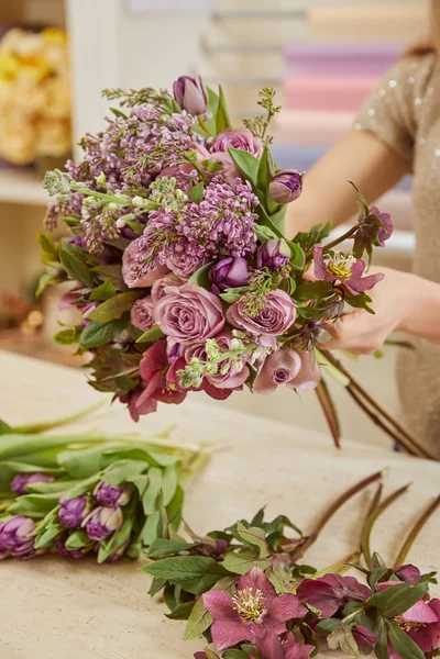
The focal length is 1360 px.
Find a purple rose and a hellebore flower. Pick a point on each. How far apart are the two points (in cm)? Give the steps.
Purple rose: pixel (189, 313), depth ≈ 109.6 cm
Hellebore flower: pixel (250, 610), depth ≈ 108.9 cm
Offset in the image plane ≈ 24.2 cm
Depth offset = 109.6 - 108.9 = 0.7 cm
Total distance = √(offset in the image plane² + depth offset²) = √(24.2² + 0.7²) = 24.2 cm
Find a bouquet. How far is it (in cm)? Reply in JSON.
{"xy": [197, 257], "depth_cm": 109.9}
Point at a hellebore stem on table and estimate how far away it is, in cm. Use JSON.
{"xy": [373, 521], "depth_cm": 132.6}
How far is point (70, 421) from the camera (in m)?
1.587
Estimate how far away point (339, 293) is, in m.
1.123
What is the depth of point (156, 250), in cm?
110.7
